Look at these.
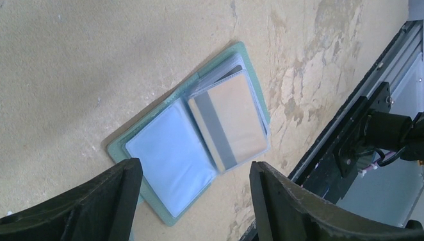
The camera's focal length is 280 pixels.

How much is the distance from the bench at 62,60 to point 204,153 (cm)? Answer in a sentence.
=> A string stretched from the bench at 62,60 to point 204,153 would measure 14.1 cm.
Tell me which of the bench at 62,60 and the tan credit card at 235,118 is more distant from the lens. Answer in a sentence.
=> Depth comparison of the bench at 62,60 and the tan credit card at 235,118: the farther is the tan credit card.
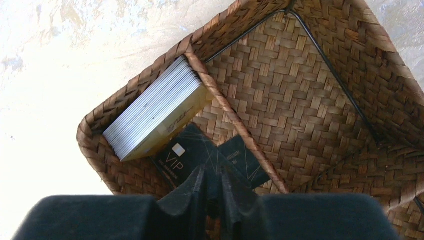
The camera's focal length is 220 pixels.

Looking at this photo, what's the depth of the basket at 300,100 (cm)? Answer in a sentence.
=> From the lens, the basket at 300,100 is about 19.6 cm away.
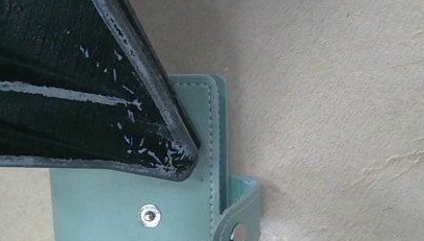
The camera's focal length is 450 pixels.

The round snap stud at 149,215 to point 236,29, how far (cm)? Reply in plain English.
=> Straight-line distance, the round snap stud at 149,215 to point 236,29: 8.0 cm.
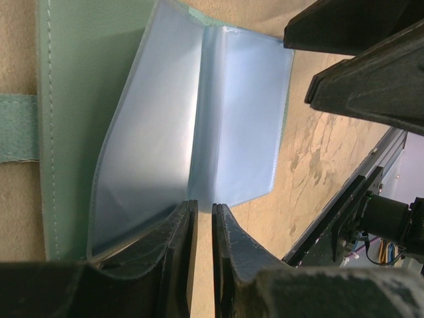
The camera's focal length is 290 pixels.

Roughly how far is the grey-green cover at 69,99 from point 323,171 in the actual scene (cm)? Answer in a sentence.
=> The actual distance between the grey-green cover at 69,99 and point 323,171 is close to 27.9 cm.
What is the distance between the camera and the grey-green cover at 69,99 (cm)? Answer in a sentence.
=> The grey-green cover at 69,99 sits 10.4 cm from the camera.
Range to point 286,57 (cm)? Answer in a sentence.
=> Along the camera's viewing axis, point 286,57 is 16.2 cm out.
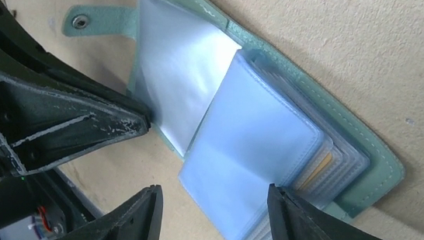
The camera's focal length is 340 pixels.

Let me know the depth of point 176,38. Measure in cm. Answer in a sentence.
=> Point 176,38 sits 18.0 cm from the camera.
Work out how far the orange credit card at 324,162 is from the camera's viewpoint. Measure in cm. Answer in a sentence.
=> In this image, the depth of the orange credit card at 324,162 is roughly 13.4 cm.
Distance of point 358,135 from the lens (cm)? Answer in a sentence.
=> Relative to the camera, point 358,135 sits at a depth of 13.7 cm.
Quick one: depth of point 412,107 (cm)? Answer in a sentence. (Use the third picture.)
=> Point 412,107 sits 17.1 cm from the camera.
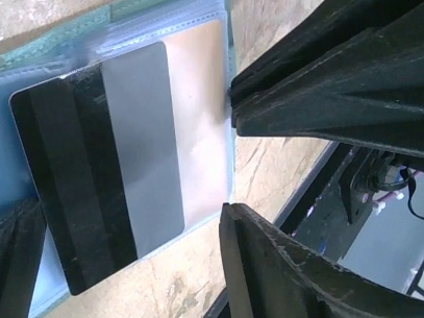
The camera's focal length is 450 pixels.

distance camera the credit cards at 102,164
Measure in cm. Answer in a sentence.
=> From where the picture was taken, the credit cards at 102,164 are about 15.1 cm away.
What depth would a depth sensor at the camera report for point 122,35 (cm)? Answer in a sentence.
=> Point 122,35 appears at a camera distance of 14.4 cm.
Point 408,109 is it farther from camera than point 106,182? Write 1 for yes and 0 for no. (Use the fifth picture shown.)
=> 0
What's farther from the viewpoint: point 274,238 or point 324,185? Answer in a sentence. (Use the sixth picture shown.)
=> Of the pair point 274,238 and point 324,185, the one farther out is point 324,185.
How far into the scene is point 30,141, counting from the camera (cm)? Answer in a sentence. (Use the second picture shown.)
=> Point 30,141 lies at roughly 22.8 cm from the camera.
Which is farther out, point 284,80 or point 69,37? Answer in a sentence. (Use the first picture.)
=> Of point 284,80 and point 69,37, the camera is farther from point 284,80.
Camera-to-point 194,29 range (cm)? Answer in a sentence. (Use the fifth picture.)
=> Looking through the camera, point 194,29 is about 17.1 cm away.
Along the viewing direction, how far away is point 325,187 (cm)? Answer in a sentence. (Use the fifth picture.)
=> Point 325,187 has a depth from the camera of 14.2 cm.
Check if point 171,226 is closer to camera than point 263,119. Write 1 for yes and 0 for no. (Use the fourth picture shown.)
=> 1
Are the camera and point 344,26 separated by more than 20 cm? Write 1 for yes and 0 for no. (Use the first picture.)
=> 1
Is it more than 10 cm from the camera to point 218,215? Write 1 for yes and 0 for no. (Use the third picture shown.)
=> 1
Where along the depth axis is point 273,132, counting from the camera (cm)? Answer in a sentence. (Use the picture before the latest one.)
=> The depth of point 273,132 is 14.4 cm.
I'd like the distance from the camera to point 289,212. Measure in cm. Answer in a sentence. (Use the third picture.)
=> The distance between the lens and point 289,212 is 18.6 cm.
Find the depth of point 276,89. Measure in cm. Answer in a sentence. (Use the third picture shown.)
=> In camera coordinates, point 276,89 has a depth of 18.1 cm.
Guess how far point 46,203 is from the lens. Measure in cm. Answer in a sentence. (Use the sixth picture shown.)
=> The depth of point 46,203 is 14.2 cm.
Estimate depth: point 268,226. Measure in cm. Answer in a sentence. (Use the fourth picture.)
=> The camera sees point 268,226 at a depth of 25.3 cm.
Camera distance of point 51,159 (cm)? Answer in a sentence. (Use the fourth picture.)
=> From where the picture was taken, point 51,159 is about 10.4 cm away.
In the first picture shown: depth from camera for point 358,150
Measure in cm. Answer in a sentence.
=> By my estimate, point 358,150 is 47.7 cm from the camera.
